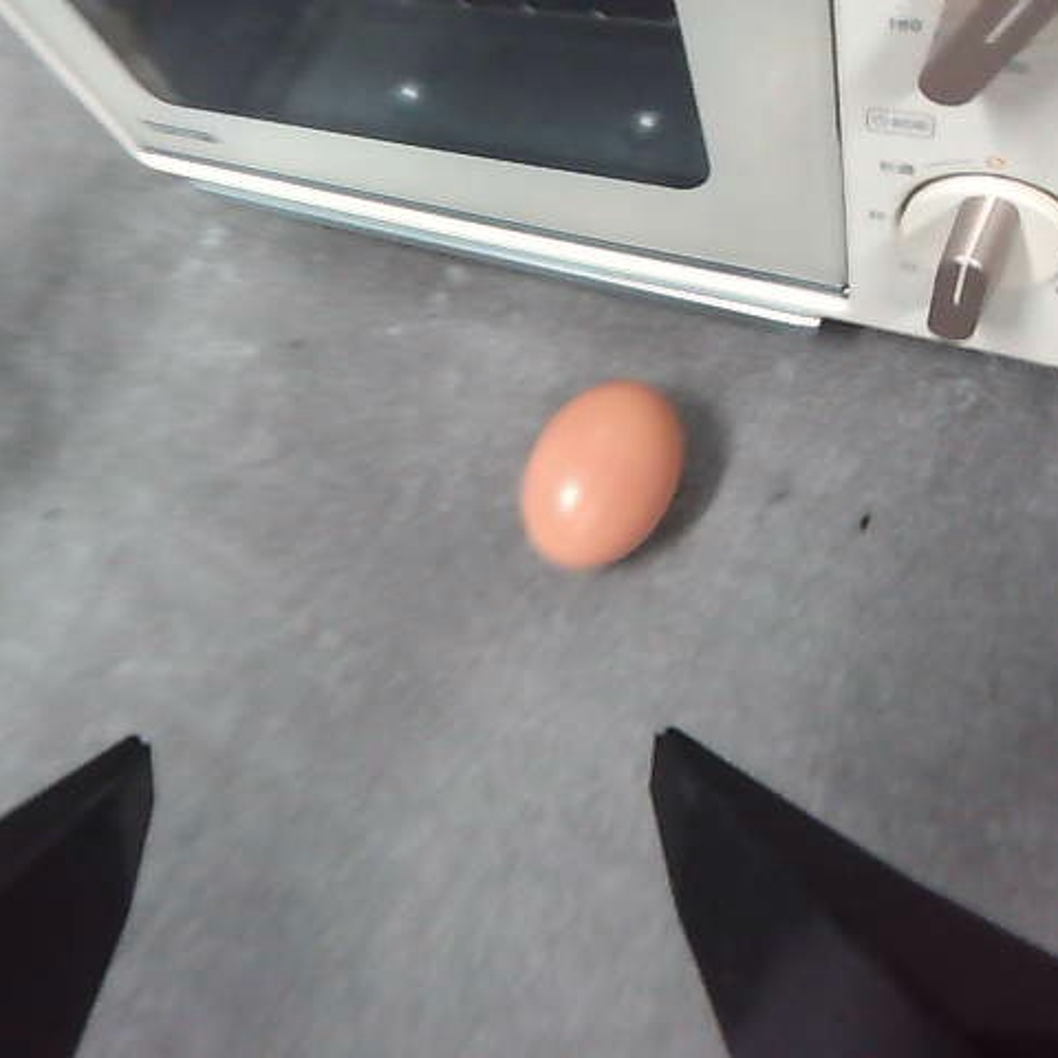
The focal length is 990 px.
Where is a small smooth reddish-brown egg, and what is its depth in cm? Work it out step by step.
Location: (602, 472)
Endpoints: (558, 563), (647, 386)
Size in pixels = √((647 − 558)² + (563 − 386)²) = 198 px
Actual size ≈ 5.9 cm
Depth = focal length × actual size / size in pixels = 990 × 5.9 / 198 = 29.5 cm
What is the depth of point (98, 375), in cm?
43.3
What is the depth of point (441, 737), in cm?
31.0
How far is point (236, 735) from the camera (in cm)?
33.9
